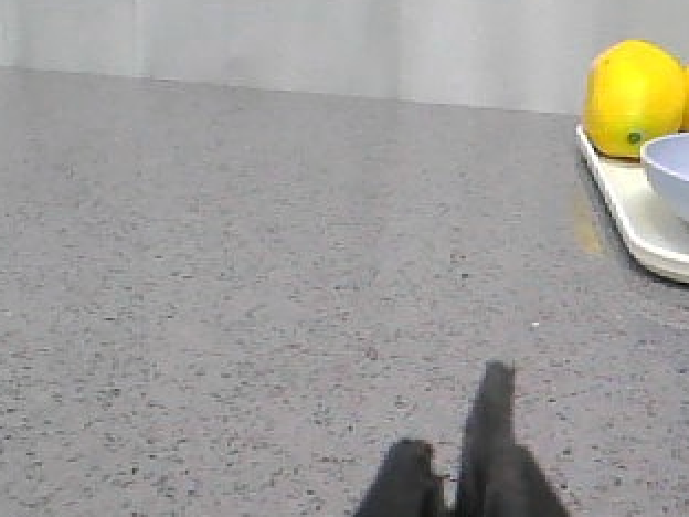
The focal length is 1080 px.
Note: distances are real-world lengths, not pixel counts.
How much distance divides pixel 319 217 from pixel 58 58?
0.354m

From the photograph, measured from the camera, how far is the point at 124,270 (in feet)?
1.482

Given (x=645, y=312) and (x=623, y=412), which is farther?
(x=645, y=312)

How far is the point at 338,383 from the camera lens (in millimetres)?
362

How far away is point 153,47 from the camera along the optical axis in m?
0.792

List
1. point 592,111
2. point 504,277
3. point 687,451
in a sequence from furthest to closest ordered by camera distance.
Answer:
point 592,111 → point 504,277 → point 687,451

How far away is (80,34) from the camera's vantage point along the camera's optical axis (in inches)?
31.23

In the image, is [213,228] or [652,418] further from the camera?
[213,228]

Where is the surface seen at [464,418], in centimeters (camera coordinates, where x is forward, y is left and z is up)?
(33.9, -3.8, -5.1)

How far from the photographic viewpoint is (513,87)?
30.55 inches

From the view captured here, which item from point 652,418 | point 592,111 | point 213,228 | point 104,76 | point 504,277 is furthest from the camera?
point 104,76

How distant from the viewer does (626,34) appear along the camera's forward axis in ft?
2.472

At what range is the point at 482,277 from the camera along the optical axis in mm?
458

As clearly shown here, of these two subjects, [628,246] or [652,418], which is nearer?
[652,418]

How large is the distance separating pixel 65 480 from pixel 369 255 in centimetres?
20.6

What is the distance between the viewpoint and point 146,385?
1.170ft

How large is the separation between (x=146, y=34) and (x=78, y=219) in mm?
313

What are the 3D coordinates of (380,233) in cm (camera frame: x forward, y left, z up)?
(50.9, -1.7, 1.2)

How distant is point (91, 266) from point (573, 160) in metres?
0.324

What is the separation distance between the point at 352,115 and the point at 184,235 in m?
0.265

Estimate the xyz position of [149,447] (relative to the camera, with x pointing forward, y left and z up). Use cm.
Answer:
(32.0, 5.6, -5.4)

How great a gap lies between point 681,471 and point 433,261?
18.4 cm

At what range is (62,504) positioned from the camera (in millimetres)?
293
